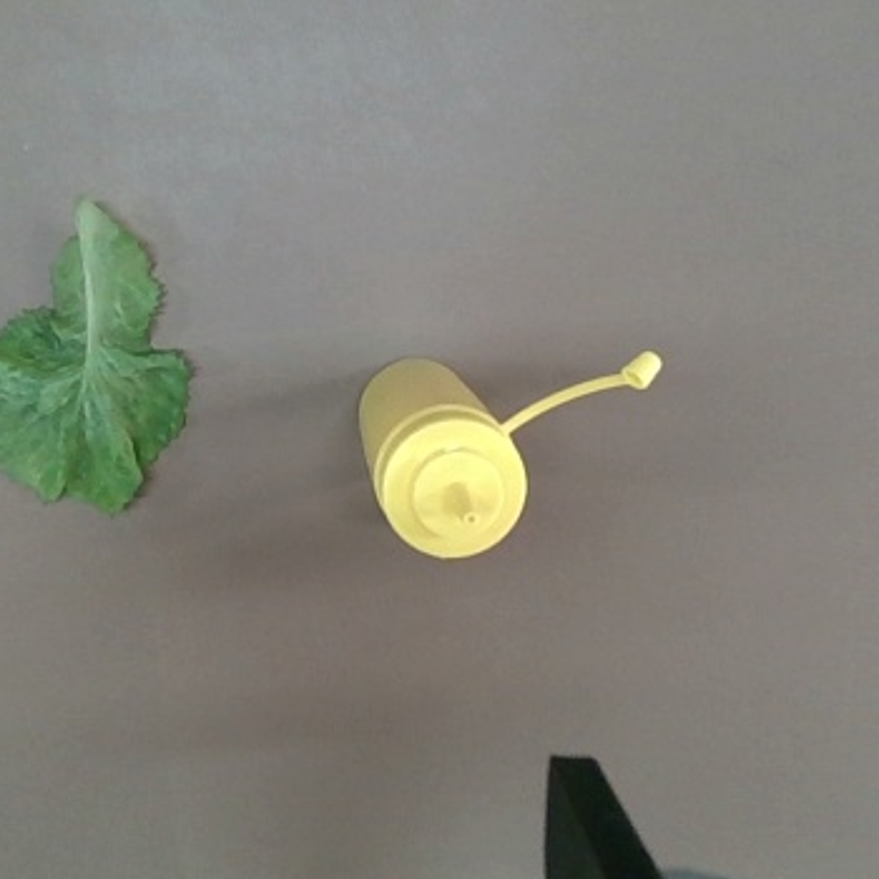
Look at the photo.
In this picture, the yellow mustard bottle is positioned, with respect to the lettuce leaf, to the right.
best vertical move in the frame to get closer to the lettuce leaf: up
